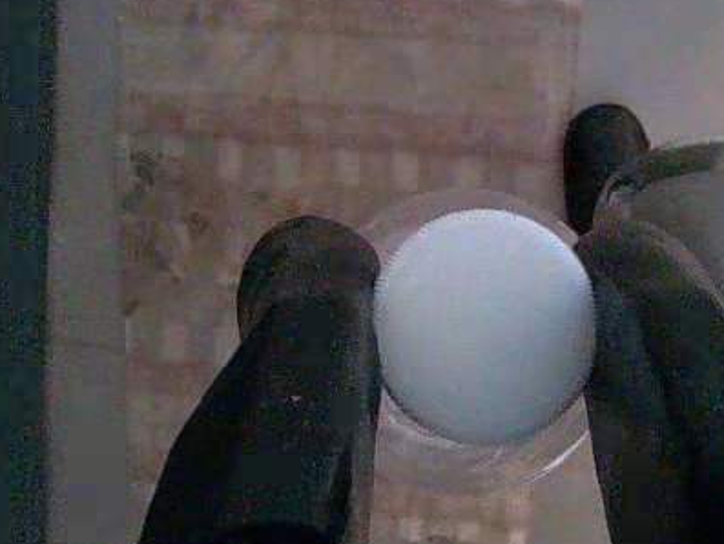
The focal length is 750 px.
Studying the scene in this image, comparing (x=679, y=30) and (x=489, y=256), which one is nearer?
(x=489, y=256)

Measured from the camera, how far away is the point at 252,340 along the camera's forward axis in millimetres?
75

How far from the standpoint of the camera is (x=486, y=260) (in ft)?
0.28

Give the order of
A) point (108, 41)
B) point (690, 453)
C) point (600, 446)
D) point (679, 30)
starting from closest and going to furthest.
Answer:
point (690, 453)
point (600, 446)
point (679, 30)
point (108, 41)

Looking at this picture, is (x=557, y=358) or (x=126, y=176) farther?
(x=126, y=176)

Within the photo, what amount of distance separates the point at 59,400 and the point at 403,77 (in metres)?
0.46

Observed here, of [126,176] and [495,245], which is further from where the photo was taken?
[126,176]

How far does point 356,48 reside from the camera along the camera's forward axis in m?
0.62

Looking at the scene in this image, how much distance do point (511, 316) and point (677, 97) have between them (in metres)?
0.57

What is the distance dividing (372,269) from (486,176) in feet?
1.81

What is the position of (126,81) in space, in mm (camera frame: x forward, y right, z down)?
(664, -207, -169)

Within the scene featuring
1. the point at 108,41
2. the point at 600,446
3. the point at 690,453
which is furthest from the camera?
the point at 108,41

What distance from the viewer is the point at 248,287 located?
10.0 cm

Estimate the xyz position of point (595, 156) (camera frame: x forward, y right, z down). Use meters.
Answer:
(0.577, 0.186, -0.092)

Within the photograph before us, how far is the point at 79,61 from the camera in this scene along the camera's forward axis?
0.67 meters

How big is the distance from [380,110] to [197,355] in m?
0.29

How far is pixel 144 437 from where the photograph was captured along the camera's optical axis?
2.453 ft

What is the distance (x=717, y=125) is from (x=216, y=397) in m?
0.61

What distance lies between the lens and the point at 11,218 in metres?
0.70

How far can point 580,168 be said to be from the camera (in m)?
0.59

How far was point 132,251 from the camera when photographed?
704 millimetres

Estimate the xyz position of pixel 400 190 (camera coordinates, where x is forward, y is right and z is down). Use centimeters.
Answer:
(64.4, 3.4, -7.1)

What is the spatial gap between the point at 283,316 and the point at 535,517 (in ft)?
2.15
